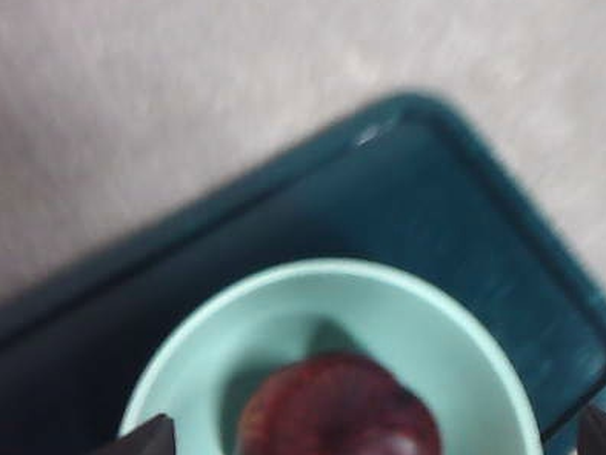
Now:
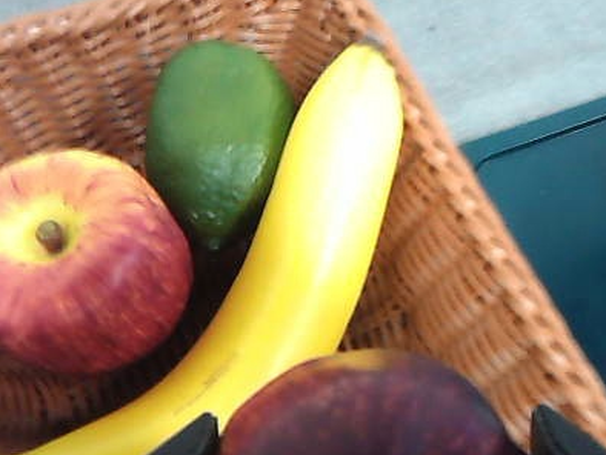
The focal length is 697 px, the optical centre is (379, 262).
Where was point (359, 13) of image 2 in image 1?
out of view
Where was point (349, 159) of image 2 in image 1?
out of view
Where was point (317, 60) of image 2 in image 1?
out of view
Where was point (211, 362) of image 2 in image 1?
out of view
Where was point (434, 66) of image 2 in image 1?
out of view
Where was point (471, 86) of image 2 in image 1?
out of view
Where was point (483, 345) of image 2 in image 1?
out of view
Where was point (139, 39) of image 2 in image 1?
out of view
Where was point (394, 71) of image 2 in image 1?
out of view
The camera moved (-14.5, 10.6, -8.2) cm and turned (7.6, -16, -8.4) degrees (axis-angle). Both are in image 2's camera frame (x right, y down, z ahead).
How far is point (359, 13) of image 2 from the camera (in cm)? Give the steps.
Same point in image 1: out of view, so can't triangulate
Depth by eye: about 27.7 cm
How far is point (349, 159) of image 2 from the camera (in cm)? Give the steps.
Same point in image 1: out of view, so can't triangulate
Depth by eye: about 24.1 cm
